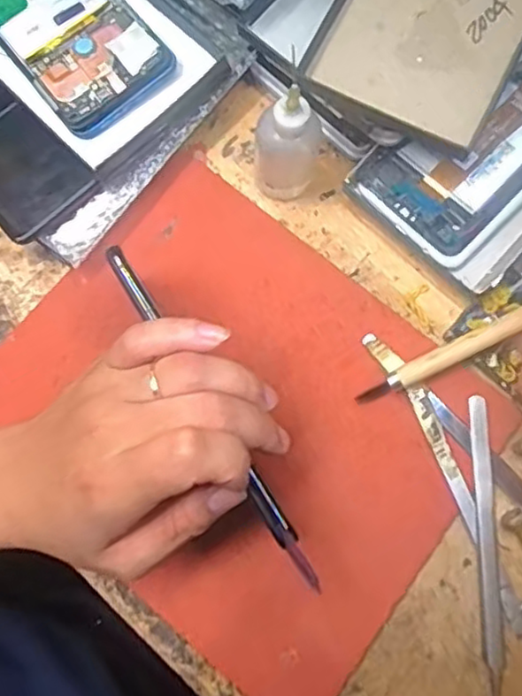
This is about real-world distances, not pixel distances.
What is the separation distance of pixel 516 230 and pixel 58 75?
28.0cm

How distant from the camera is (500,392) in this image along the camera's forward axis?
0.380 meters

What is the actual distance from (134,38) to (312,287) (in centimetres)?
18.0

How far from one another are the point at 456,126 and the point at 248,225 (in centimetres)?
13.5

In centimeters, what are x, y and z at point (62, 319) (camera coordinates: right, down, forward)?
(-11.6, -2.0, 38.5)

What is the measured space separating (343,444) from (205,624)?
0.115 metres

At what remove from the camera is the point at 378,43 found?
33.1cm

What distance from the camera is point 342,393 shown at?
0.378m

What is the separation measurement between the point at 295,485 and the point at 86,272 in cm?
17.0

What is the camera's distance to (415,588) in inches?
14.78

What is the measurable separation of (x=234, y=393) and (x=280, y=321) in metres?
0.096

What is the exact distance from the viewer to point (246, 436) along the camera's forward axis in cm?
29.3

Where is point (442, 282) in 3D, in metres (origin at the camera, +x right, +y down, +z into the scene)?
(0.109, -0.042, 0.392)

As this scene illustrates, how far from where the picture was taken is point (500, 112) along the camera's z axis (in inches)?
14.31

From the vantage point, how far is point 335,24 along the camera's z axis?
333 millimetres

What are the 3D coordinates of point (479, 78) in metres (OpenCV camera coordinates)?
(0.115, -0.143, 0.325)

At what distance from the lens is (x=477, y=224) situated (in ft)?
1.184

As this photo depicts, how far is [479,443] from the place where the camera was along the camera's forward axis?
1.234ft
